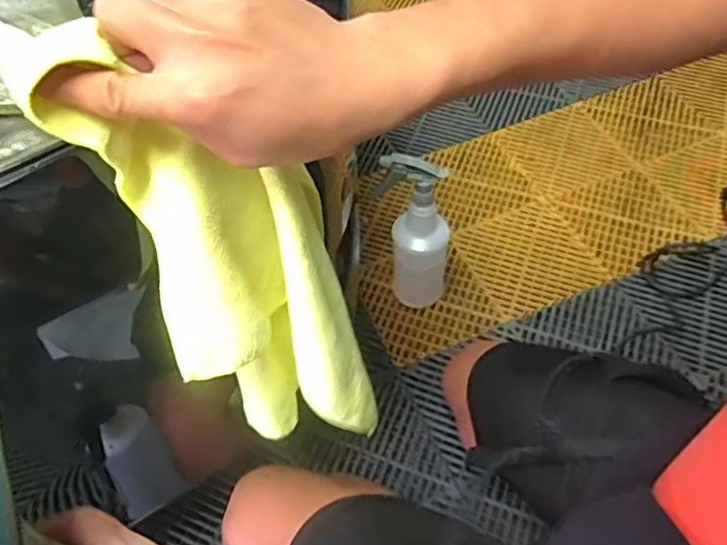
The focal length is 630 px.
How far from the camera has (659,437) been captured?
623 millimetres

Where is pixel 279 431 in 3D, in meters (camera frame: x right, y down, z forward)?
(-0.069, 0.127, 0.506)

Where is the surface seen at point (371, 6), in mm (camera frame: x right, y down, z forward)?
(16, -662, 1543)

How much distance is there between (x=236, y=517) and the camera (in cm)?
63.8

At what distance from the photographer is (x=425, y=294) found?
1.009 m

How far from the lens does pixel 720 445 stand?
5.76 inches

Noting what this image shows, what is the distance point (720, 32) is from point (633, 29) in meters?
0.050

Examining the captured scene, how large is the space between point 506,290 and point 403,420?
287 mm

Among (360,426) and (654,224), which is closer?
(360,426)

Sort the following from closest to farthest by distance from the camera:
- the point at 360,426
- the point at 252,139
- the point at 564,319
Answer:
the point at 252,139 → the point at 360,426 → the point at 564,319

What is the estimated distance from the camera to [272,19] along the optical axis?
0.293 meters

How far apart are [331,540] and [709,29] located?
0.511 metres

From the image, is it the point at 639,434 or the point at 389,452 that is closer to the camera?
the point at 639,434

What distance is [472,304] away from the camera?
1052 millimetres

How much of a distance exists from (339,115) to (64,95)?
0.440ft

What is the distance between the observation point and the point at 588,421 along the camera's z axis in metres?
0.656

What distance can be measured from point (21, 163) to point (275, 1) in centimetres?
17.0

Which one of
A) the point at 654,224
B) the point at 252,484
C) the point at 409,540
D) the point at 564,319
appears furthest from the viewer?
the point at 654,224

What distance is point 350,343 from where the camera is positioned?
0.470 metres

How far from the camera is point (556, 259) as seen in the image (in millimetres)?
1107

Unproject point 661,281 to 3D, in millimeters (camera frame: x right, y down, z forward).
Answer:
(485, 14, 1068)

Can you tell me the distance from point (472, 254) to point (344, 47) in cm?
82.5

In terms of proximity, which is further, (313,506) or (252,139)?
(313,506)
